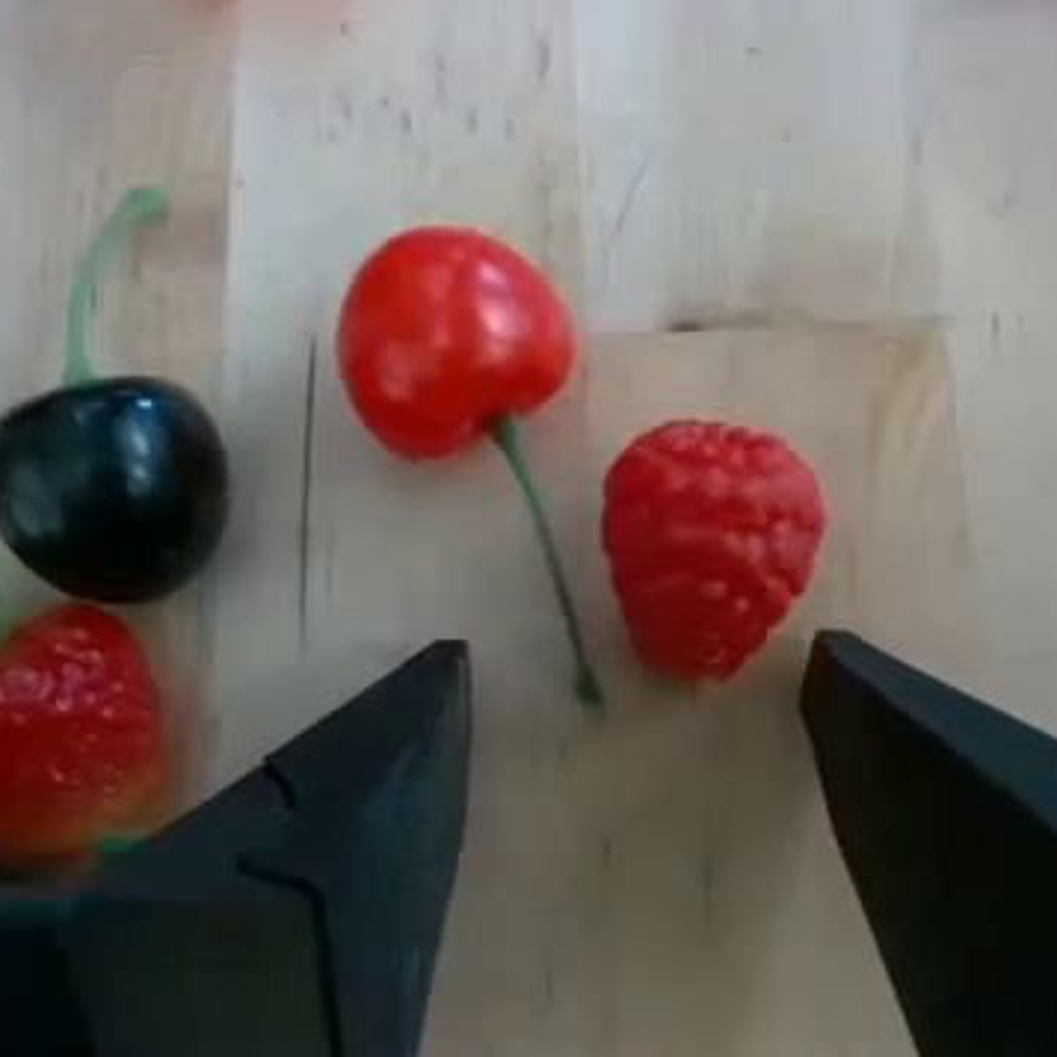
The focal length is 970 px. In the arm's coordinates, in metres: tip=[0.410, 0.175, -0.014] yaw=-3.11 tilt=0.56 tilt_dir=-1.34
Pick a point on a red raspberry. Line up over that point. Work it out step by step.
Red raspberry: pixel (712, 546)
Spot straight below the gripper: (665, 694)
Offset right in the picture: about 0.005 m
Offset up in the picture: about 0.014 m
Picture right, in the arm's axes = (cos(yaw), sin(yaw)) = (cos(-3.11), sin(-3.11)) = (-1.000, -0.032)
Picture up, in the arm's axes = (-sin(yaw), cos(yaw)) = (0.032, -1.000)
Move = offset right * picture right + offset up * picture up = 0.005 * (-1.000, -0.032) + 0.014 * (0.032, -1.000) = (-0.005, -0.014) m
New position = tip + move = (0.410, 0.175) + (-0.005, -0.014) = (0.405, 0.161) m
Length of the move = sqrt((-0.005)^2 + (-0.014)^2) = 0.015 m
Lined up already (within 0.02 m)? 0.015 < 0.02, so yes
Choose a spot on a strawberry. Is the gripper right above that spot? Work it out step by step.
Strawberry: pixel (31, 726)
Spot straight below the gripper: (665, 694)
Offset right in the picture: about -0.064 m
Offset up in the picture: about -0.004 m
Picture right, in the arm's axes = (cos(yaw), sin(yaw)) = (cos(-3.11), sin(-3.11)) = (-1.000, -0.032)
Picture up, in the arm's axes = (-sin(yaw), cos(yaw)) = (0.032, -1.000)
Move = offset right * picture right + offset up * picture up = -0.064 * (-1.000, -0.032) + (-0.004) * (0.032, -1.000) = (0.064, 0.006) m
New position = tip + move = (0.410, 0.175) + (0.064, 0.006) = (0.474, 0.181) m
Length of the move = sqrt(0.064^2 + 0.006^2) = 0.064 m
Lined up (within 0.02 m)? 0.064 >= 0.02, so no
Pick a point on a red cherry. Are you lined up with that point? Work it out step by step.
Red cherry: pixel (454, 336)
Spot straight below the gripper: (665, 694)
Offset right in the picture: about -0.021 m
Offset up in the picture: about 0.037 m
Picture right, in the arm's axes = (cos(yaw), sin(yaw)) = (cos(-3.11), sin(-3.11)) = (-1.000, -0.032)
Picture up, in the arm's axes = (-sin(yaw), cos(yaw)) = (0.032, -1.000)
Move = offset right * picture right + offset up * picture up = -0.021 * (-1.000, -0.032) + 0.037 * (0.032, -1.000) = (0.022, -0.036) m
New position = tip + move = (0.410, 0.175) + (0.022, -0.036) = (0.432, 0.139) m
Length of the move = sqrt(0.022^2 + (-0.036)^2) = 0.042 m
Lined up (within 0.02 m)? 0.042 >= 0.02, so no
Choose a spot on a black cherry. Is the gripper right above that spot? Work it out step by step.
Black cherry: pixel (105, 484)
Spot straight below the gripper: (665, 694)
Offset right in the picture: about -0.057 m
Offset up in the picture: about 0.022 m
Picture right, in the arm's axes = (cos(yaw), sin(yaw)) = (cos(-3.11), sin(-3.11)) = (-1.000, -0.032)
Picture up, in the arm's axes = (-sin(yaw), cos(yaw)) = (0.032, -1.000)
Move = offset right * picture right + offset up * picture up = -0.057 * (-1.000, -0.032) + 0.022 * (0.032, -1.000) = (0.058, -0.020) m
New position = tip + move = (0.410, 0.175) + (0.058, -0.020) = (0.468, 0.155) m
Length of the move = sqrt(0.058^2 + (-0.020)^2) = 0.061 m
Lined up (within 0.02 m)? 0.061 >= 0.02, so no
